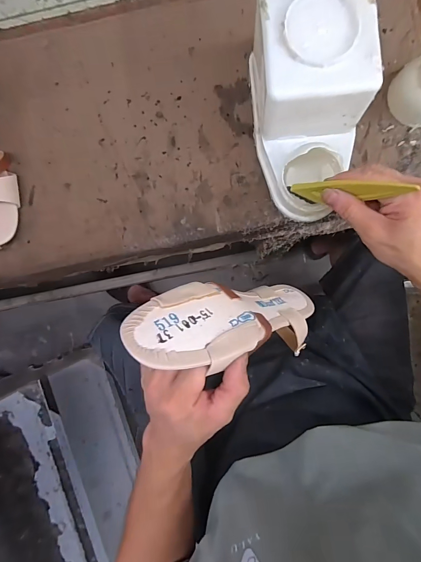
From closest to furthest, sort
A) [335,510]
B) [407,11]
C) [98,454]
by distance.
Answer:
[335,510] < [407,11] < [98,454]

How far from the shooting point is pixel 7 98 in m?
0.417

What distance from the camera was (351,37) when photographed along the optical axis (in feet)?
0.888

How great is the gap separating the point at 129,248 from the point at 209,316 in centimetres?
17.3

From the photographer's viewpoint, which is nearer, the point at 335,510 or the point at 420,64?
the point at 335,510

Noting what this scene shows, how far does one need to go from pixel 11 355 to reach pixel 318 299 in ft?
3.467

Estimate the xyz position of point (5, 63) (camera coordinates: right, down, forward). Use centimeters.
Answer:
(-24.6, -26.2, 41.8)

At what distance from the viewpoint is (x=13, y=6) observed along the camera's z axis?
1.362 feet

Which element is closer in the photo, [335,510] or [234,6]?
[335,510]

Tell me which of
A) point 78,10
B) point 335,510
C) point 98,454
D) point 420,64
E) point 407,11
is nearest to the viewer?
point 335,510

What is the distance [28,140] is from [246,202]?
276mm

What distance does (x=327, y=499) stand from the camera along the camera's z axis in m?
0.279

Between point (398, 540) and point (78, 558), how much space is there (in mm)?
726

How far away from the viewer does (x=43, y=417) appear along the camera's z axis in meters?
0.671

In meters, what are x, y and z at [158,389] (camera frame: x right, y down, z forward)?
(-0.041, 0.088, 0.265)

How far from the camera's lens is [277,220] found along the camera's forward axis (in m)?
0.390

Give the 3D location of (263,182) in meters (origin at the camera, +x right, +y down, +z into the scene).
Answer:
(0.065, -0.118, 0.390)

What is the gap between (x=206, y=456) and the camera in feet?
1.547

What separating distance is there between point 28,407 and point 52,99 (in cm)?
56.5

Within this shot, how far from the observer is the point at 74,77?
1.357ft

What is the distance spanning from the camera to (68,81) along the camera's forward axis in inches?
16.28

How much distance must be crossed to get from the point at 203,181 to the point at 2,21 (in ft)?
1.015

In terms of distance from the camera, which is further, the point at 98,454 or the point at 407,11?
the point at 98,454
